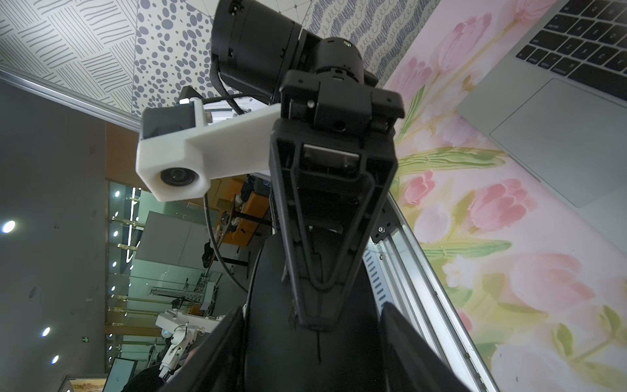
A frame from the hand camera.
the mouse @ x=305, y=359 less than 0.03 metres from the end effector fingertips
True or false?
True.
